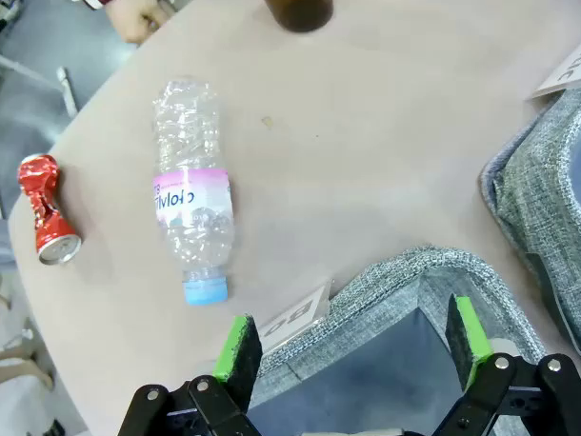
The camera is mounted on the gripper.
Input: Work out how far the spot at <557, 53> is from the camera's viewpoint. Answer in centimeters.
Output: 21.1
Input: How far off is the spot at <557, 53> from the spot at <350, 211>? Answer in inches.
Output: 9.4
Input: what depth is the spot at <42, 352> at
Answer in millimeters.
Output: 1364
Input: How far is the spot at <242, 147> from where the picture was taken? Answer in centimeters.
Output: 26.9
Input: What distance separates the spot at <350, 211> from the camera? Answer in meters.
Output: 0.243
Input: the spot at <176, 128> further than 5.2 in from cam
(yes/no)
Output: yes
